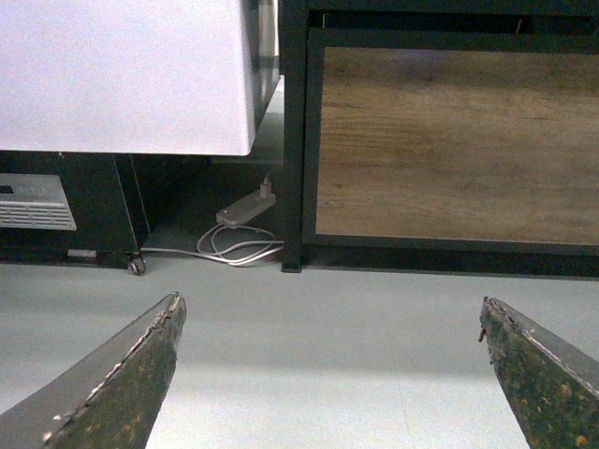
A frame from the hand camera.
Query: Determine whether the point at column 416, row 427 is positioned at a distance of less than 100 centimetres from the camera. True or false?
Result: True
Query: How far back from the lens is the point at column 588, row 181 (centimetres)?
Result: About 77.4 centimetres
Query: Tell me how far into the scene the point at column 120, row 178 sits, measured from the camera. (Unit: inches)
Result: About 33.3 inches
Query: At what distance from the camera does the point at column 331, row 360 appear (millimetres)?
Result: About 741 millimetres
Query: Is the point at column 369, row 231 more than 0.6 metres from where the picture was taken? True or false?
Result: True
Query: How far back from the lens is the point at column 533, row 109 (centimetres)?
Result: About 70.2 centimetres
